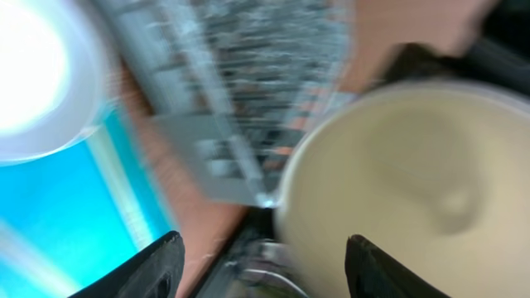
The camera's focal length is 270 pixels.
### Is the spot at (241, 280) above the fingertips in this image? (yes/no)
no

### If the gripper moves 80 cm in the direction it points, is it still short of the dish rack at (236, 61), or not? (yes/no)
no

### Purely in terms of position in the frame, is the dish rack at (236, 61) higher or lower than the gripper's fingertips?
higher

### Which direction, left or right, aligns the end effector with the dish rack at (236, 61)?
left

